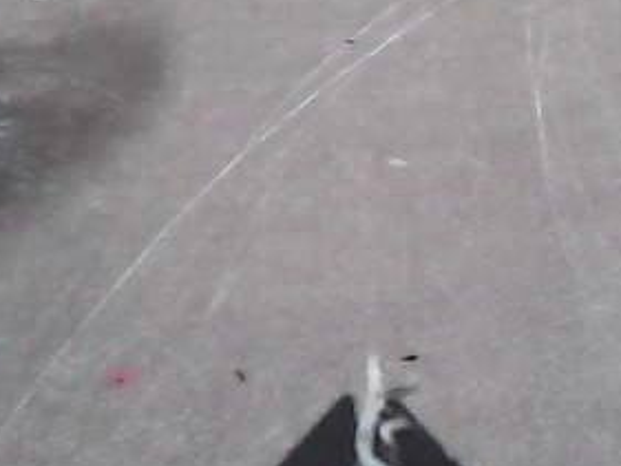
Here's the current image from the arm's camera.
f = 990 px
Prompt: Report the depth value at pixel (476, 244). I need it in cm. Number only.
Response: 35.7

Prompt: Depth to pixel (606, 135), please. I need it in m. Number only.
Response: 0.417

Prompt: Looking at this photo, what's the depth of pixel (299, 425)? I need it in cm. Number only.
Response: 29.0

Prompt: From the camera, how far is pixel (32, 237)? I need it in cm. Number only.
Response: 37.6

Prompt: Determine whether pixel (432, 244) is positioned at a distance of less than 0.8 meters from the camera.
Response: Yes

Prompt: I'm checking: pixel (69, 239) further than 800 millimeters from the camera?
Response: No

